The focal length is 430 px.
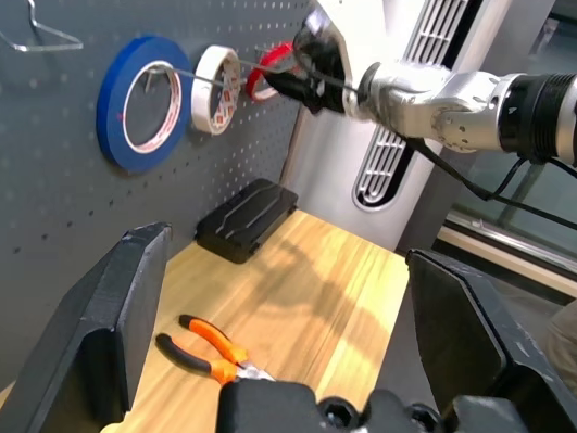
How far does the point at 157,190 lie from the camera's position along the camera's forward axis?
1.427 ft

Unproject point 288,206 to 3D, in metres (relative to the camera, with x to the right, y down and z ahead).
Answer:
(-0.002, -0.014, 0.653)

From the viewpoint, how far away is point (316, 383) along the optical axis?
1.397ft

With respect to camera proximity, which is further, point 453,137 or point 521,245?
point 521,245

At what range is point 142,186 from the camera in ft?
1.34

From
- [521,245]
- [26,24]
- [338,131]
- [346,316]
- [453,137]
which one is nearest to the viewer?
[26,24]

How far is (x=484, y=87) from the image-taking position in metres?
0.34

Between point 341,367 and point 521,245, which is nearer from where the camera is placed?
point 341,367

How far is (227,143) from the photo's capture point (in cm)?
54.7

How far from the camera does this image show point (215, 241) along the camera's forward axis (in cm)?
55.8

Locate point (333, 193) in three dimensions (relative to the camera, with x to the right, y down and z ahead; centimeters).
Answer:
(10.8, -5.6, 108.7)

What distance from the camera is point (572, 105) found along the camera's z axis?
302mm

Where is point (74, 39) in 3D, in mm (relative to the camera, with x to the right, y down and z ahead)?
(-143, -118, 281)

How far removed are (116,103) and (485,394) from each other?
0.32 metres

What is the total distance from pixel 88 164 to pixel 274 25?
339 mm

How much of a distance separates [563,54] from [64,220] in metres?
1.80

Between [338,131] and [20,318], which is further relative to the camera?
[338,131]

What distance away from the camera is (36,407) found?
63 mm

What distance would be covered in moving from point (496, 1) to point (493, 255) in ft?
4.40

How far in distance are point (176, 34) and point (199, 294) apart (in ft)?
0.93

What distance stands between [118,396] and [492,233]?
2.18 meters

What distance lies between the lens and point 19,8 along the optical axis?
243 millimetres

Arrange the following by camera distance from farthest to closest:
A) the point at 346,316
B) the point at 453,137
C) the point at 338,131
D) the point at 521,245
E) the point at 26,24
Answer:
the point at 521,245
the point at 338,131
the point at 346,316
the point at 453,137
the point at 26,24
